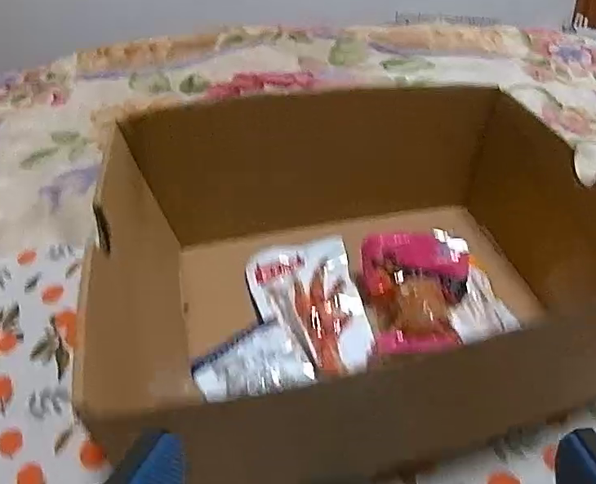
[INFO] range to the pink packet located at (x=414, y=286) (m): 0.34
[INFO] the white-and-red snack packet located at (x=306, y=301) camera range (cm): 34
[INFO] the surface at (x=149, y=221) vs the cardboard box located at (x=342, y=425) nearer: cardboard box located at (x=342, y=425)
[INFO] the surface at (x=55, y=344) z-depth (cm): 34
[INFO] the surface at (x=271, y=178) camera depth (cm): 40
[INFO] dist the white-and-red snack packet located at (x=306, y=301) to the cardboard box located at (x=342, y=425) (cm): 15
